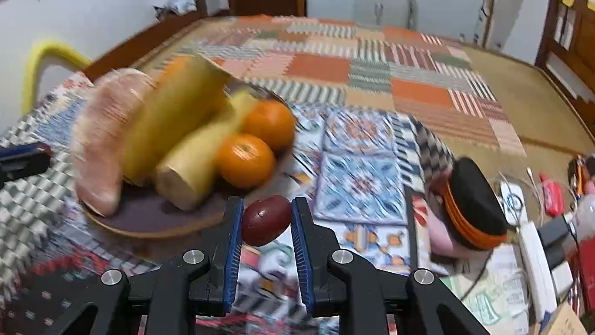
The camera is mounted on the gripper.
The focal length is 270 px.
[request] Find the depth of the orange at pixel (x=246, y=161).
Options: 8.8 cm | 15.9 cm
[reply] 15.9 cm
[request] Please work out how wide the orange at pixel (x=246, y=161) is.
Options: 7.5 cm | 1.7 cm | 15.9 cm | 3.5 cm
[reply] 3.5 cm
